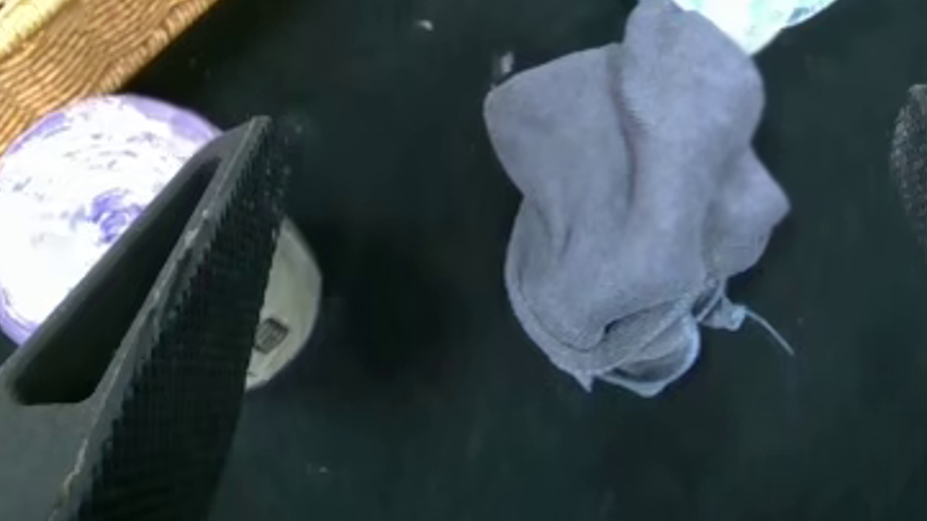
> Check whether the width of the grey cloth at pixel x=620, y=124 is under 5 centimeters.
no
